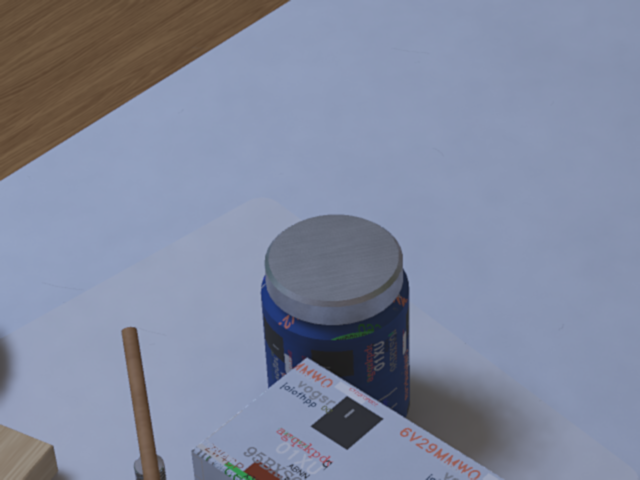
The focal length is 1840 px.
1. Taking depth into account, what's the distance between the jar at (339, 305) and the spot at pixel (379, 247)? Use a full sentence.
The distance of the jar at (339, 305) from the spot at pixel (379, 247) is about 42 millimetres.
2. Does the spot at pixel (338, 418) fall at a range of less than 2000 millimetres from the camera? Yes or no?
Yes.
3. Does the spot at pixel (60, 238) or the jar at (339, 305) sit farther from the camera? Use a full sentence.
Of the spot at pixel (60, 238) and the jar at (339, 305), the one sitting further away is the spot at pixel (60, 238).
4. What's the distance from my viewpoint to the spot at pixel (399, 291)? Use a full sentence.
In this image, the depth of the spot at pixel (399, 291) is roughly 851 millimetres.
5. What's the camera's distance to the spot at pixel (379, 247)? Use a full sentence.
The range from the camera to the spot at pixel (379, 247) is 856 millimetres.
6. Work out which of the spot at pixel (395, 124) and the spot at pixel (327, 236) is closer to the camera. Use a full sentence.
Comparing the spot at pixel (395, 124) with the spot at pixel (327, 236), the nearer to the camera is the spot at pixel (327, 236).
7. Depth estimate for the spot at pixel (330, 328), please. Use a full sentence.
The range from the camera to the spot at pixel (330, 328) is 839 millimetres.
